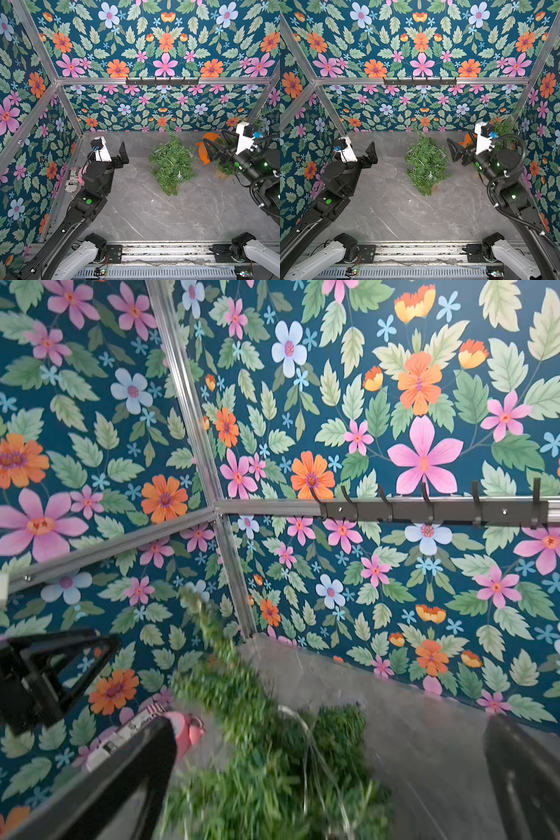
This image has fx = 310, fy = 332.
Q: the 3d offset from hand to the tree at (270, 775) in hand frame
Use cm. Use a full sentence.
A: The move is 3.6 centimeters left, 13.3 centimeters down and 6.4 centimeters forward.
